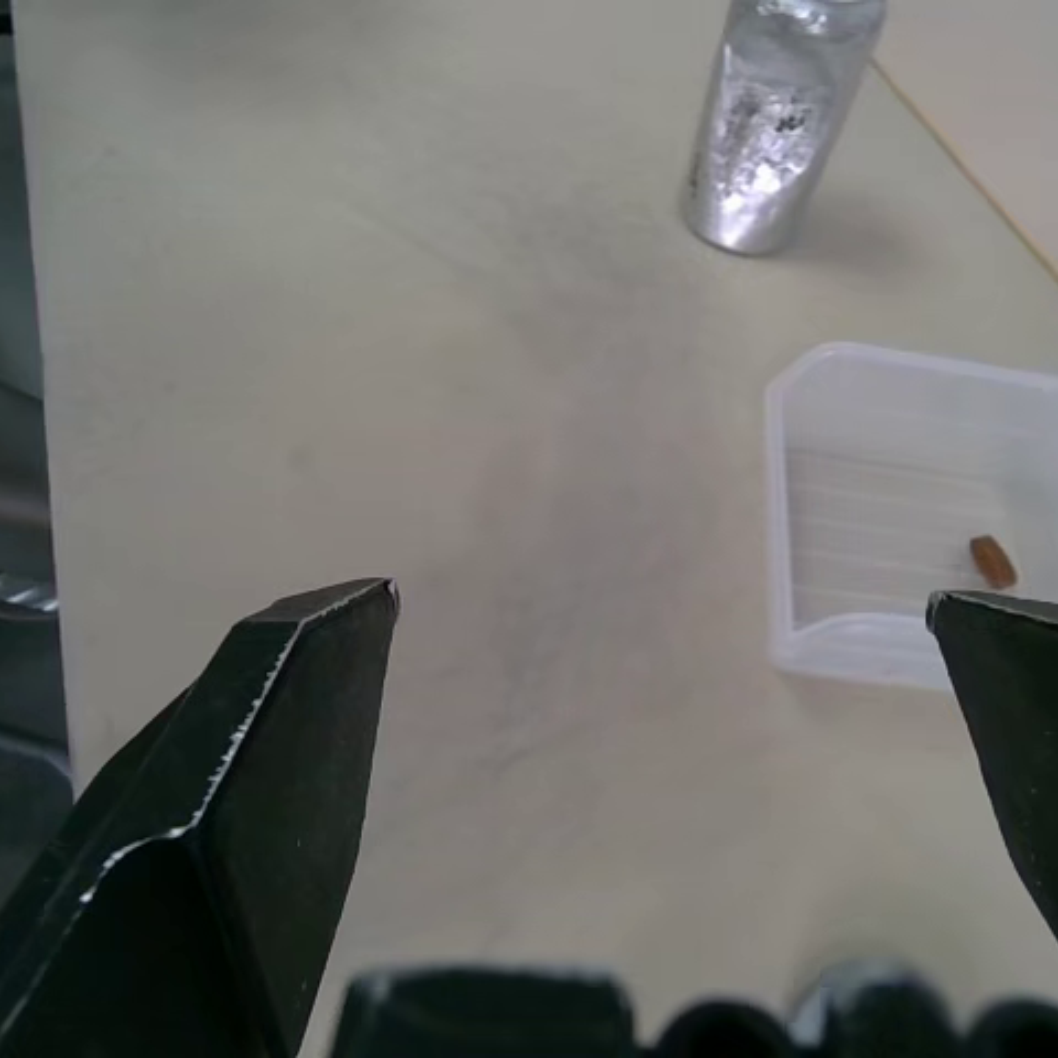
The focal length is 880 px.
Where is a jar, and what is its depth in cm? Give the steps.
Position in the image: (779, 122)
Edge pixels: (706, 99), (838, 135)
Size in the image = sqrt((838 - 706)^2 + (135 - 99)^2) = 137 px
Actual size: about 5.0 cm
Distance from the camera = focal length * actual size / size in the image = 880 * 5.0 / 137 = 32.1 cm
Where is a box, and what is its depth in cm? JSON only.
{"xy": [959, 521], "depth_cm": 29.3}
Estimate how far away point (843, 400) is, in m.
0.28
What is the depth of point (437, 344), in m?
0.30
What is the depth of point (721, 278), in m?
0.34
